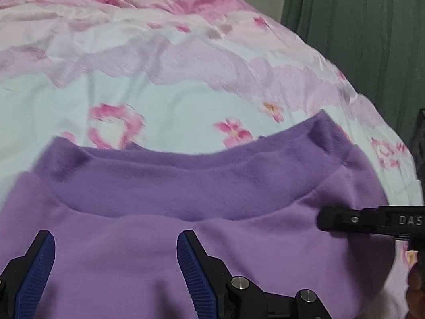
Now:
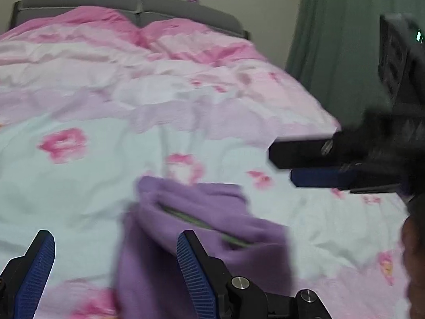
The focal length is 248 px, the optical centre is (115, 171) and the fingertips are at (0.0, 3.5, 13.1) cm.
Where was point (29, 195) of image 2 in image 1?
out of view
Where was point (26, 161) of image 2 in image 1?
out of view
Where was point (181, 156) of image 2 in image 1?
[110, 108]
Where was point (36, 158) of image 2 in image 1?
out of view
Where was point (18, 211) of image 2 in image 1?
out of view
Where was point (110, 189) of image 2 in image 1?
[6, 161]
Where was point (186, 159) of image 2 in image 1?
[117, 112]
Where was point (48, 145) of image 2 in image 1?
out of view
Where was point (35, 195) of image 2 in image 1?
out of view
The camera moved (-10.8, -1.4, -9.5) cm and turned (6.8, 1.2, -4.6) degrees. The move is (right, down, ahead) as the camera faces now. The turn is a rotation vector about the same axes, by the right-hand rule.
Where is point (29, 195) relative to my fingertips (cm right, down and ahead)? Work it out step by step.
In image 1: out of view, so can't triangulate
Depth by eye ≈ 28.2 cm
Right of the camera ≈ -10.3 cm
Down from the camera ≈ 2.9 cm
From the fingertips = (right, down, depth) - fingertips = (-10.3, 2.9, 28.2) - (0.0, 3.5, 13.1) = (-10.3, -0.6, 15.1) cm
Between the fingers? no
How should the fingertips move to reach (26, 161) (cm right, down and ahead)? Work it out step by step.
In image 1: out of view, so can't triangulate
Depth by eye ≈ 30.6 cm
Right of the camera ≈ -11.5 cm
Down from the camera ≈ -1.3 cm
From the fingertips = (right, down, depth) - fingertips = (-11.5, -1.3, 30.6) - (0.0, 3.5, 13.1) = (-11.5, -4.8, 17.5) cm
Between the fingers? no
